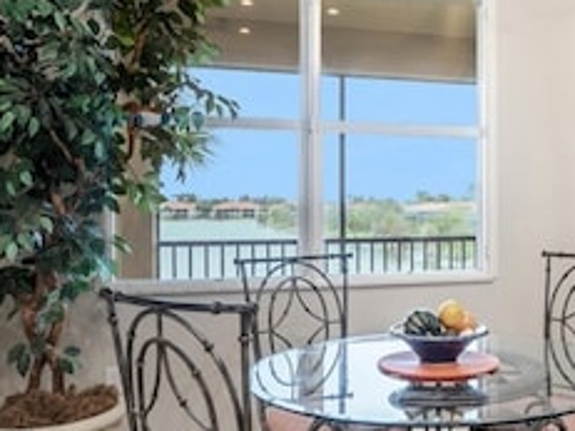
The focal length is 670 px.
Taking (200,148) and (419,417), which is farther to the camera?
(200,148)

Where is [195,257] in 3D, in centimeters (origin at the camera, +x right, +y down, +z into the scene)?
(-41, 22, 355)

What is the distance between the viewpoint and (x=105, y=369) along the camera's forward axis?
129 inches

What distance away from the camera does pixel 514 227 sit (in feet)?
11.3

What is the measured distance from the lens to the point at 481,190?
3.51m

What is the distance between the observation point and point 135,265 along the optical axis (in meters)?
3.40

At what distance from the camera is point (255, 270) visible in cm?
327

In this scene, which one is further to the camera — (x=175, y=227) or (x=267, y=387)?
(x=175, y=227)

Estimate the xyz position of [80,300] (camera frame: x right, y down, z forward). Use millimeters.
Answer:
(-860, 386, 3273)

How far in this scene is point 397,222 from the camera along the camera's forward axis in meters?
3.70

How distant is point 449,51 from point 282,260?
1.61 meters

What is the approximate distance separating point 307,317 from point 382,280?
0.41 m

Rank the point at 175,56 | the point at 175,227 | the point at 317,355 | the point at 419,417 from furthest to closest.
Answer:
1. the point at 175,227
2. the point at 175,56
3. the point at 317,355
4. the point at 419,417

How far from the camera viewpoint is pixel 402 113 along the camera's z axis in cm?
359

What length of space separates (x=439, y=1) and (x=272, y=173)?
4.35 ft

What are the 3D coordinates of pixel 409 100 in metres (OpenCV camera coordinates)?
(0.69, -0.62, 3.65)

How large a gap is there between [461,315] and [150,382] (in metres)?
1.88

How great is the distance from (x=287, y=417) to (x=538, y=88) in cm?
224

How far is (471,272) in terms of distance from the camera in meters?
3.42

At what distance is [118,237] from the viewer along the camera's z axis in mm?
3041

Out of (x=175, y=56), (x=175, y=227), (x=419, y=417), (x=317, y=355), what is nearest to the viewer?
(x=419, y=417)

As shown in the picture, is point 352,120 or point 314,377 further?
point 352,120

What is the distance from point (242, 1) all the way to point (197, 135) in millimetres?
1069
